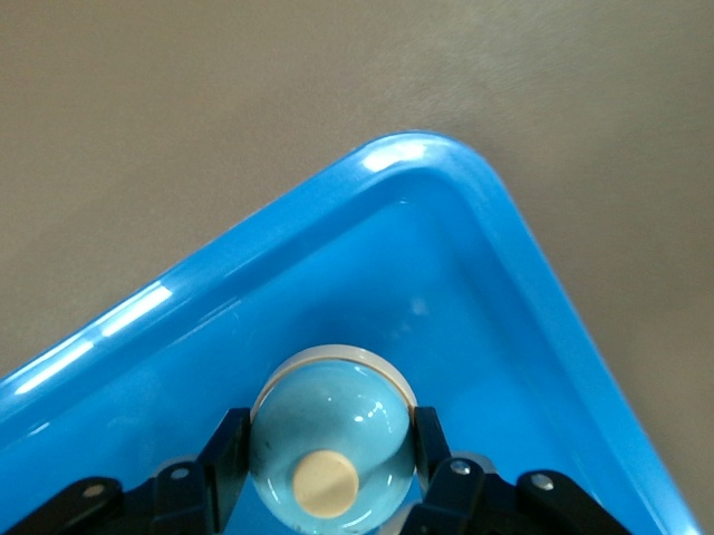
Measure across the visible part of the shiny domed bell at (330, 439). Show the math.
Actual size ~ 5.3 cm
Opposite edges: (250, 439), (413, 439)
Apparent size = 413 - 250 = 163 px
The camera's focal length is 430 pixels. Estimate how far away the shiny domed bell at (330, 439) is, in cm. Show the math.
Depth = focal length * actual size / apparent size = 430 * 5.3 / 163 = 14.0 cm
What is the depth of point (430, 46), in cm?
17.9
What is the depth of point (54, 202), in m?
0.182
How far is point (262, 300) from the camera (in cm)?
18.5
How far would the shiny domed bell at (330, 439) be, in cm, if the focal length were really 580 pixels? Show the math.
Depth = focal length * actual size / apparent size = 580 * 5.3 / 163 = 18.9 cm
